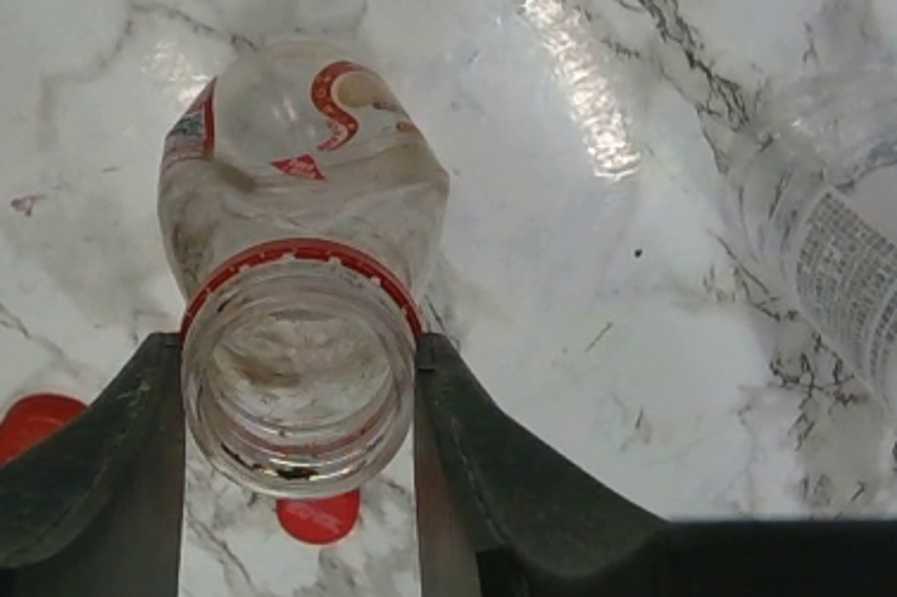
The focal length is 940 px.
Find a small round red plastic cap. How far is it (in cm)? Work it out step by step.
Position in the image: (315, 522)
Edge pixels: (281, 525), (359, 515)
Size in pixels = √((359 − 281)² + (525 − 515)²) = 79 px
True size ≈ 2.8 cm
Distance from the camera = focal length × true size ÷ size in pixels = 940 × 2.8 ÷ 79 = 33.3 cm
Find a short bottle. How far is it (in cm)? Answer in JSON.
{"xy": [272, 346], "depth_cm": 15.0}
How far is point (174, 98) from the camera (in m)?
0.282
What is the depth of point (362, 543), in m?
0.349
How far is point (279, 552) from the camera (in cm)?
35.3
